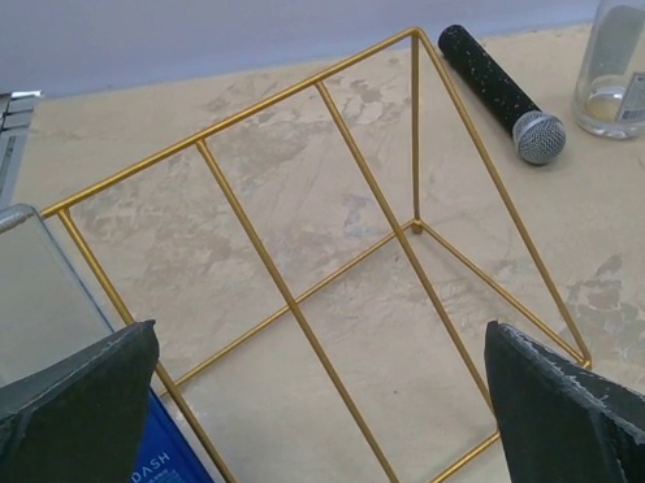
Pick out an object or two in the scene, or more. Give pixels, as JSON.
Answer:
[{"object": "rack", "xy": [291, 304]}]

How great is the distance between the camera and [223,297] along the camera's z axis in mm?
501

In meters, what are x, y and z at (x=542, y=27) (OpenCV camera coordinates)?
(0.293, -0.284, 0.725)

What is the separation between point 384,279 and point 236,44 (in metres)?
0.392

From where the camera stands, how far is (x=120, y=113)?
67.1 cm

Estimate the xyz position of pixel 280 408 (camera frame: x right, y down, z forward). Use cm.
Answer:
(-3.2, 12.9, 43.5)

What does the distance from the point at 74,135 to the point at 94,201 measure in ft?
0.388

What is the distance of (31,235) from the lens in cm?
25.0

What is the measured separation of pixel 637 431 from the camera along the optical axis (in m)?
0.074

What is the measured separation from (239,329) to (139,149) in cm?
26.6

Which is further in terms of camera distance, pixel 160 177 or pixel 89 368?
pixel 160 177

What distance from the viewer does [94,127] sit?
0.659 m

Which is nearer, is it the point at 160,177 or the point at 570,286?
the point at 570,286

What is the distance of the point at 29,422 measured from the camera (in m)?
0.089

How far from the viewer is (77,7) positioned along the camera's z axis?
65.5 cm

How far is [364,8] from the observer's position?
700 mm

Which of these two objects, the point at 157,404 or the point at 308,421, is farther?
the point at 308,421

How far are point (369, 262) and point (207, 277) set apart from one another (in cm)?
14.9
